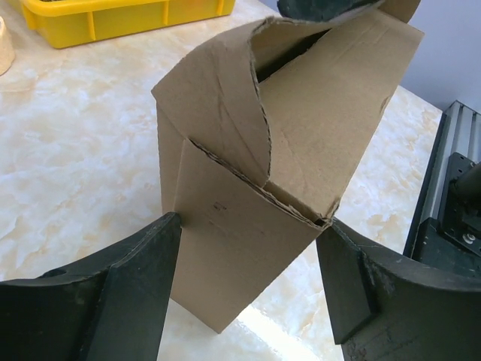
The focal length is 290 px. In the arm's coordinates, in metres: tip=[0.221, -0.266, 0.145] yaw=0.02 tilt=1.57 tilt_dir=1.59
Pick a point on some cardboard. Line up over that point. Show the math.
Cardboard: pixel (261, 156)
Where the gripper would land: (246, 218)
Gap right in the picture ≈ -0.009 m, after correcting for the viewing angle (in raw pixels, the point is right of the landing spot)
Gap up in the picture ≈ -0.013 m, after correcting for the viewing angle (in raw pixels, the point is above the landing spot)
Picture right, in the arm's axes = (cos(yaw), sin(yaw)) = (cos(0.02), sin(0.02)) = (1.000, 0.020)
Picture up, in the arm's axes = (-sin(yaw), cos(yaw)) = (-0.020, 1.000)
Move = gap right × picture right + gap up × picture up = -0.009 × (1.000, 0.020) + (-0.013) × (-0.020, 1.000) = (-0.009, -0.013) m
New position = tip + move = (0.221, -0.266) + (-0.009, -0.013) = (0.212, -0.279) m
Distance to move = √((-0.009)² + (-0.013)²) = 0.016 m
Lined up before moving (within 0.02 m)? 0.016 < 0.02, so yes
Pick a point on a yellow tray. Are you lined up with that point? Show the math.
Yellow tray: pixel (69, 22)
Where the gripper would land: (246, 218)
Gap right in the picture ≈ -0.209 m
Gap up in the picture ≈ 0.301 m
Picture right, in the arm's axes = (cos(yaw), sin(yaw)) = (cos(0.02), sin(0.02)) = (1.000, 0.020)
Picture up, in the arm's axes = (-sin(yaw), cos(yaw)) = (-0.020, 1.000)
Move = gap right × picture right + gap up × picture up = -0.209 × (1.000, 0.020) + 0.301 × (-0.020, 1.000) = (-0.215, 0.297) m
New position = tip + move = (0.221, -0.266) + (-0.215, 0.297) = (0.006, 0.031) m
Distance to move = √((-0.215)² + 0.297²) = 0.367 m
Lined up (within 0.02 m)? 0.367 ≥ 0.02, so no
